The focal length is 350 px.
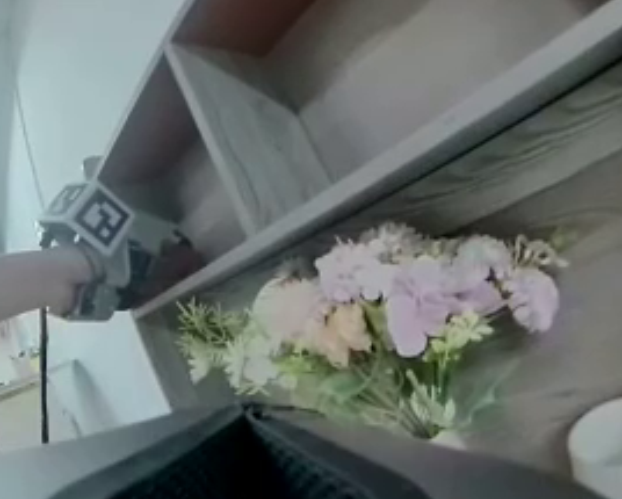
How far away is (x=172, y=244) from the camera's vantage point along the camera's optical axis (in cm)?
49.8

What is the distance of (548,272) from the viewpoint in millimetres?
265

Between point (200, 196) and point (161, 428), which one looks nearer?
point (161, 428)

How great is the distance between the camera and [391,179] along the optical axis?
224mm

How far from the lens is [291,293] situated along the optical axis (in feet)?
0.903

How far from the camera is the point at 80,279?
1.084ft

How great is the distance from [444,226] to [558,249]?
94 mm

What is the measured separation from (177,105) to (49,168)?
1.086 meters

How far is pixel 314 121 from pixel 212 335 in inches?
9.77

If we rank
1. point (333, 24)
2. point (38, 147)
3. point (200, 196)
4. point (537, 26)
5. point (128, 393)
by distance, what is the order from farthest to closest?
point (38, 147) > point (128, 393) > point (200, 196) > point (333, 24) > point (537, 26)

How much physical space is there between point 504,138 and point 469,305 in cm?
13.5

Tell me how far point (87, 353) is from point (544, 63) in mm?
1632

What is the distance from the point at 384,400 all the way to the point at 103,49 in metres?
0.868

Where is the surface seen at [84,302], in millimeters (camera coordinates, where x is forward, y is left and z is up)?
(340, 252, -64)

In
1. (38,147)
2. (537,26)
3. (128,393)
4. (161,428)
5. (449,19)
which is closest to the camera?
(161,428)

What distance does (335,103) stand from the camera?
0.347 meters

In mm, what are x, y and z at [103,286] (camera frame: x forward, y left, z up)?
(351, 233, -45)

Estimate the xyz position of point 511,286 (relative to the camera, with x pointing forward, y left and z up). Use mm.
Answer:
(244, -145, -27)

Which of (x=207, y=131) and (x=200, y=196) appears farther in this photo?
(x=200, y=196)

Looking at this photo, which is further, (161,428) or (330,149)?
(330,149)

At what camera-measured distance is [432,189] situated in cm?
29.8

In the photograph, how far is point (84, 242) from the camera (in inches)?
12.81

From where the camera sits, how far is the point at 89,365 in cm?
129.0
